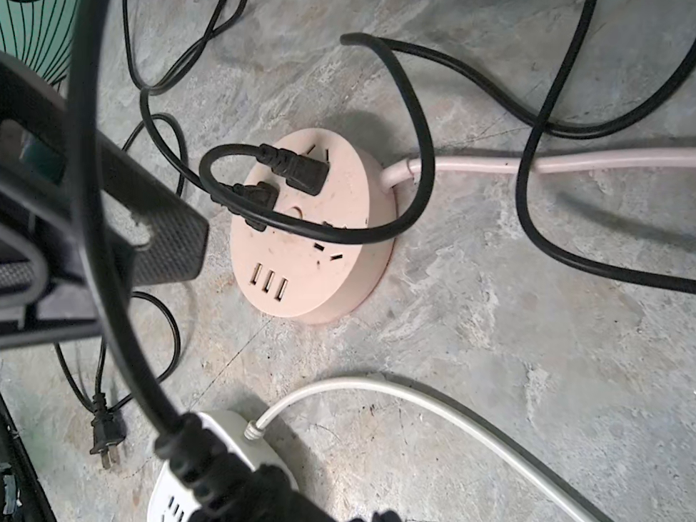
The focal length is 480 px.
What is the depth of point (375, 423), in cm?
26.1
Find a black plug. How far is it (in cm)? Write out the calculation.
Position in the image: (297, 168)
Edge pixels: (256, 157), (325, 180)
Apparent size = sqrt((325 - 256)^2 + (180 - 157)^2) = 73 px
Real size: about 4.2 cm
Distance from the camera = focal length * real size / apparent size = 480 * 4.2 / 73 = 27.6 cm
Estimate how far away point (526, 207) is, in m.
0.226
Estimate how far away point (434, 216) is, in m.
0.260
